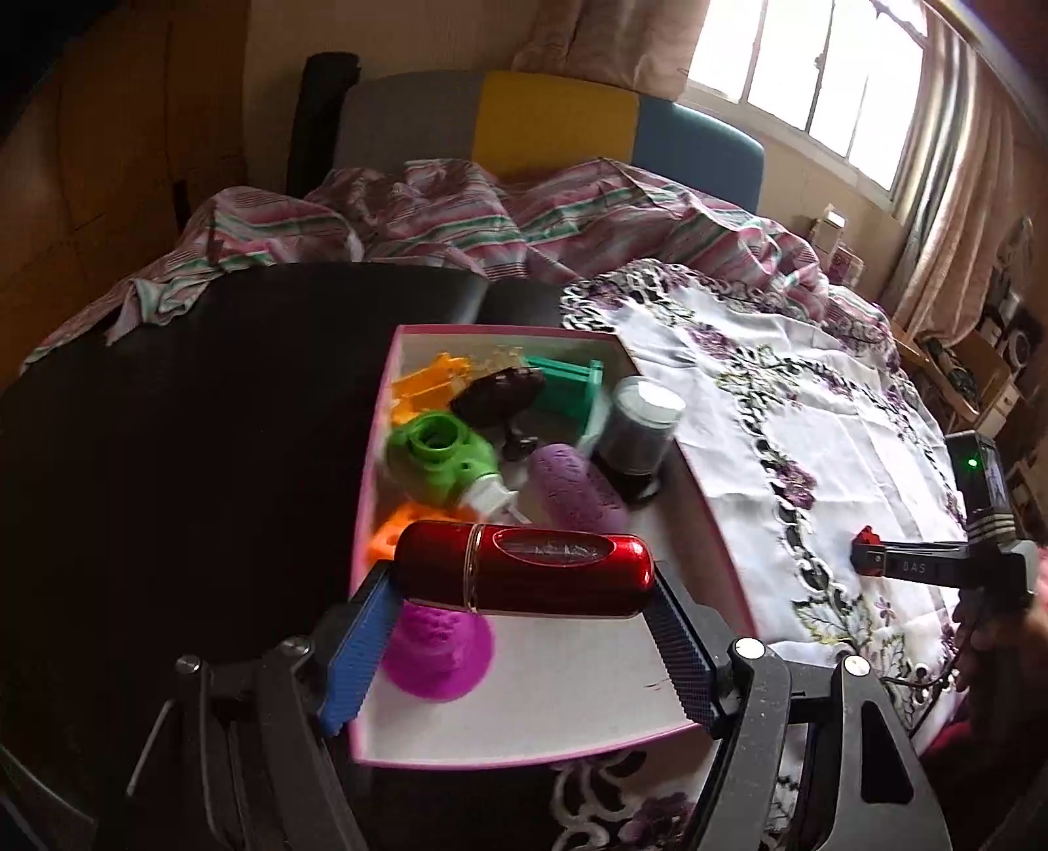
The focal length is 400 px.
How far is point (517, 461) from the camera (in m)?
0.24
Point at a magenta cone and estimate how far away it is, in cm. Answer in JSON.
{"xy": [439, 647], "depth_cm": 14.8}
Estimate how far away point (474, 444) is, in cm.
21.6
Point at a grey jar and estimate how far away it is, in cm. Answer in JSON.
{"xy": [638, 426], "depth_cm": 21.3}
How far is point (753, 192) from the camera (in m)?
0.76
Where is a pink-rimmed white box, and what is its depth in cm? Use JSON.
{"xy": [570, 694], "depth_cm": 16.6}
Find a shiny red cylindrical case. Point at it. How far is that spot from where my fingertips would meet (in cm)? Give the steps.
Where the fingertips would meet: at (520, 563), depth ~ 13.1 cm
Shiny red cylindrical case: at (524, 568), depth ~ 10.0 cm
Forward = object depth - fingertip depth = 10.0 - 13.1 = -3.1 cm
Right of the fingertips ~ 0.1 cm
Down from the fingertips ~ -0.7 cm
Distance = sqrt(forward**2 + right**2 + down**2) = sqrt((-3.1)**2 + 0.1**2 + (-0.7)**2) = 3.2 cm
